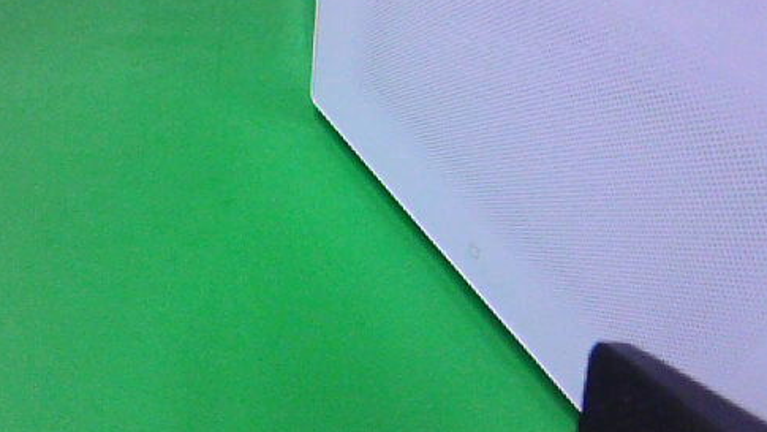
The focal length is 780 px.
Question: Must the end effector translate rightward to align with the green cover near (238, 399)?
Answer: nope

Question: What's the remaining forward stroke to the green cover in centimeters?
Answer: about 22.6 cm

